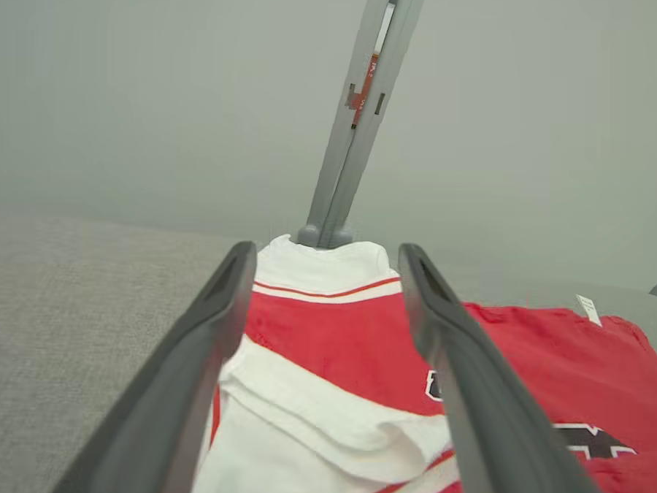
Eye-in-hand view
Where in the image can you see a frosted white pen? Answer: The camera can't see the frosted white pen from here.
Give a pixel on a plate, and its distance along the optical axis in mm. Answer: The camera can't see the plate from here.
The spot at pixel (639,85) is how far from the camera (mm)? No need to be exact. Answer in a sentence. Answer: The distance from the camera to the spot at pixel (639,85) is 643 millimeters.
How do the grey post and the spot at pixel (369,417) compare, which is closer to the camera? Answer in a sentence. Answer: Between the grey post and the spot at pixel (369,417), the lens is nearest to the spot at pixel (369,417).
